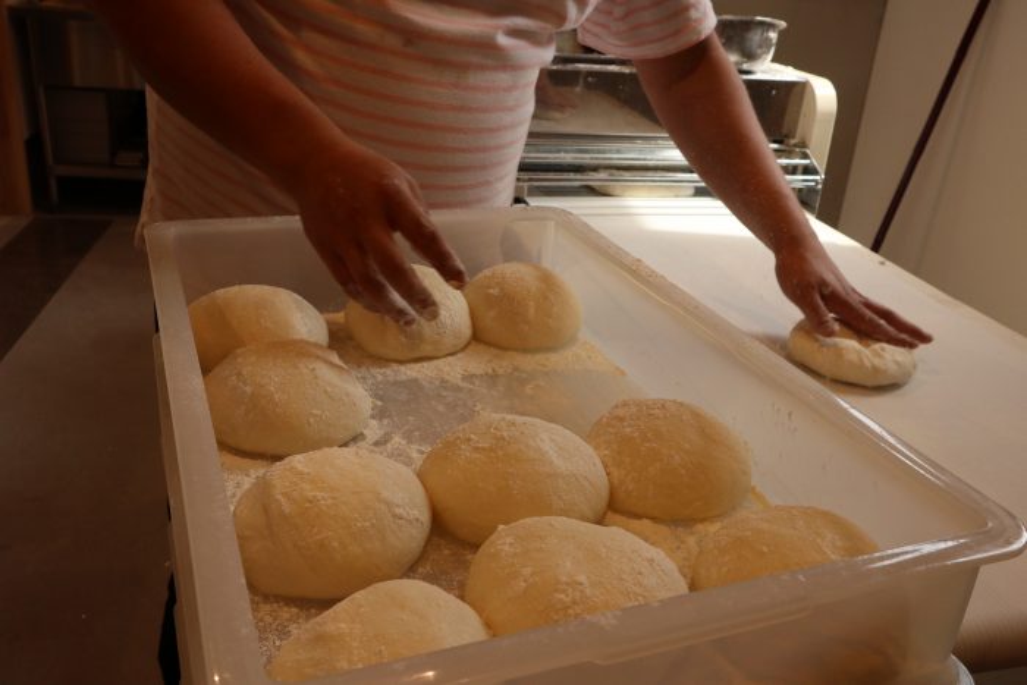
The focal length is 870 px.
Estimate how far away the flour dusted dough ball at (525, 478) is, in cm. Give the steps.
Opposite edges: (419, 478), (608, 478)
True size ≈ 16.9 cm
Apparent size = 608 - 419 = 189 px
Distance = focal length * true size / apparent size = 870 * 16.9 / 189 = 77.8 cm
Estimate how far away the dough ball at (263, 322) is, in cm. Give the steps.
Opposite edges: (194, 344), (322, 315)
True size ≈ 14.7 cm
Apparent size = sqrt((322 - 194)^2 + (344 - 315)^2) = 131 px
Distance = focal length * true size / apparent size = 870 * 14.7 / 131 = 97.6 cm
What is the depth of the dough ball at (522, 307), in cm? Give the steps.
Opposite edges: (468, 307), (580, 307)
True size ≈ 13.9 cm
Apparent size = 580 - 468 = 112 px
Distance = focal length * true size / apparent size = 870 * 13.9 / 112 = 108.0 cm
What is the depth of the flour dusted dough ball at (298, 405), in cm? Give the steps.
Opposite edges: (206, 398), (371, 399)
True size ≈ 16.3 cm
Apparent size = sqrt((371 - 206)^2 + (399 - 398)^2) = 165 px
Distance = focal length * true size / apparent size = 870 * 16.3 / 165 = 85.9 cm
